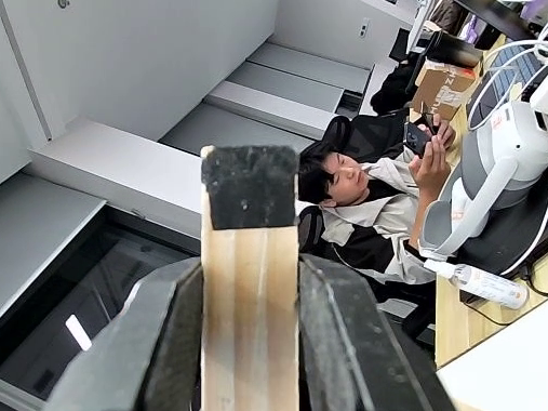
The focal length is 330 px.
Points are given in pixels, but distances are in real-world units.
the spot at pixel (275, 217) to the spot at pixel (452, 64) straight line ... 139.7 centimeters
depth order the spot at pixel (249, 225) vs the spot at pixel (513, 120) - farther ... the spot at pixel (513, 120)
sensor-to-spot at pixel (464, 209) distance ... 66.4 centimeters
